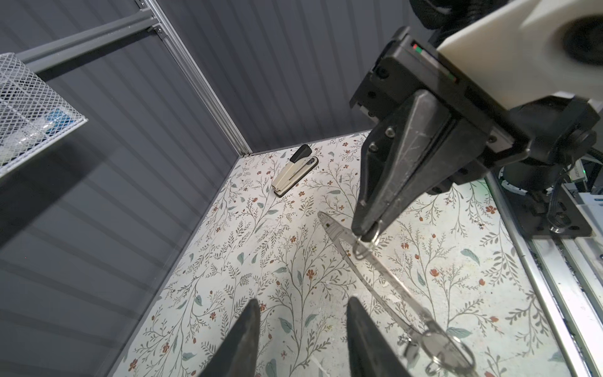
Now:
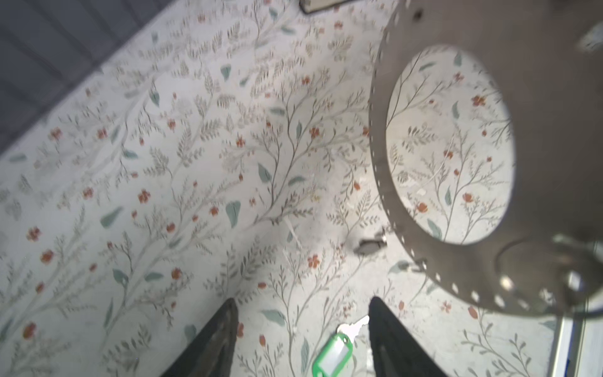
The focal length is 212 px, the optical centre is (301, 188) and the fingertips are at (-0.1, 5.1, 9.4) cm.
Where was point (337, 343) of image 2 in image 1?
out of view
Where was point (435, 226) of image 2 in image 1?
[422, 308]
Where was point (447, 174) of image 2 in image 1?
[411, 261]
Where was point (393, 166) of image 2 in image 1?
[372, 273]
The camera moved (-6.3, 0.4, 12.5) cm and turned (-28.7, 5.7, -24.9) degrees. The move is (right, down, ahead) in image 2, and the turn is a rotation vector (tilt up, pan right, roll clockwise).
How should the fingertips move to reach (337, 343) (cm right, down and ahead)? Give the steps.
In image 1: out of view, so can't triangulate
Depth ≈ 21.3 cm
Right of the camera ≈ 3.6 cm
Down from the camera ≈ 14.5 cm
From the fingertips = (right, down, depth) − fingertips = (3.6, 14.5, 21.3) − (-0.1, 5.1, 9.4) = (3.7, 9.4, 11.9) cm
Would the fingertips close on that exact spot? no
